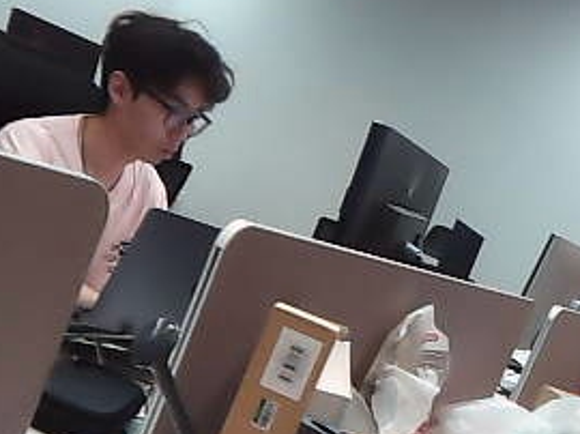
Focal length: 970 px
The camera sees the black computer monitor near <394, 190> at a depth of 1694 mm.
